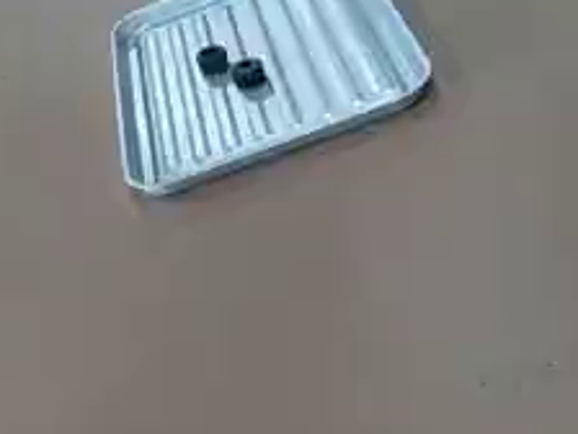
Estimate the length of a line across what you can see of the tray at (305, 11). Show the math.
Actual span ≈ 19.9 cm
Opposite edges: (118, 118), (395, 10)
Span in the image = sqrt((395 - 118)^2 + (118 - 10)^2) = 297 px
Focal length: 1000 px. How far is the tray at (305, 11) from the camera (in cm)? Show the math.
Distance from the camera = focal length * actual span / span in the image = 1000 * 19.9 / 297 = 67.0 cm
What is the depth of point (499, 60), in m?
0.595
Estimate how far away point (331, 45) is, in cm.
67.2
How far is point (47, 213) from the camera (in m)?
0.653
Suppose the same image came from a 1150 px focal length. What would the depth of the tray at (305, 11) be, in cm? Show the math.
Distance from the camera = focal length * actual span / span in the image = 1150 * 19.9 / 297 = 77.1 cm
